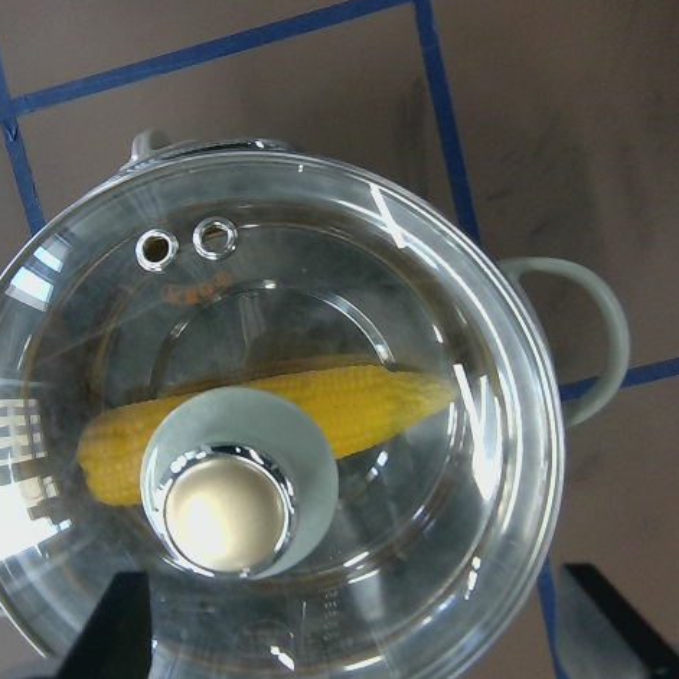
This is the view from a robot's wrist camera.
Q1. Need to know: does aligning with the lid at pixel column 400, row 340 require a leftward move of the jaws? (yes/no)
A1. no

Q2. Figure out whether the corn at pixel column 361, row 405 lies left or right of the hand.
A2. right

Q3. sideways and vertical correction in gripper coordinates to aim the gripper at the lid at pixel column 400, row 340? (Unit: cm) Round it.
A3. right 4 / up 4

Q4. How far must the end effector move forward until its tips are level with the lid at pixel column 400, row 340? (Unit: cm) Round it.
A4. 17

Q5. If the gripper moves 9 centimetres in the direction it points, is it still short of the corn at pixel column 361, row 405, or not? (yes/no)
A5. yes

